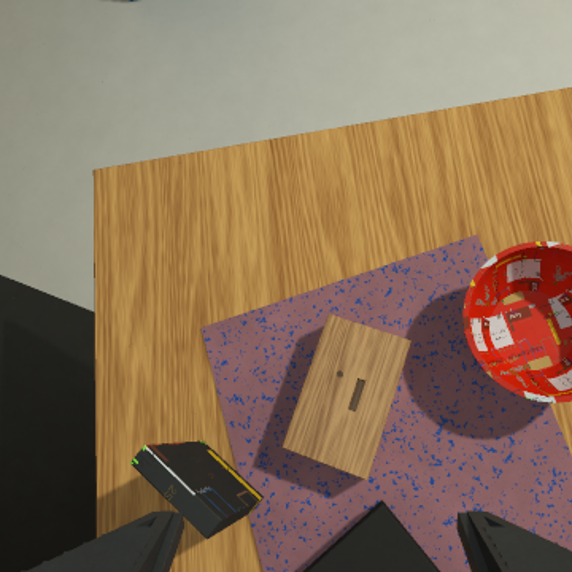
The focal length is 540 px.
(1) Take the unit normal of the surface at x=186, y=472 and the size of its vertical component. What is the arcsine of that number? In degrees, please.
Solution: 0 degrees
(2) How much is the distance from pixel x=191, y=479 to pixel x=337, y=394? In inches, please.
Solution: 5 inches
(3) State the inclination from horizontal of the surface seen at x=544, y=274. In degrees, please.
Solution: 57 degrees
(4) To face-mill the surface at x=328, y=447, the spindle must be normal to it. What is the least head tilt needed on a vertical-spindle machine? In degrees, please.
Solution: 0 degrees
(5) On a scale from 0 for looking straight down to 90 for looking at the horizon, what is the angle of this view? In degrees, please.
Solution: 18 degrees
